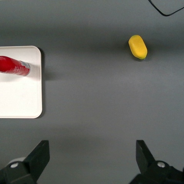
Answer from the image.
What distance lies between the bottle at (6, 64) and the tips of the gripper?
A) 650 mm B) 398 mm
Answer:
B) 398 mm
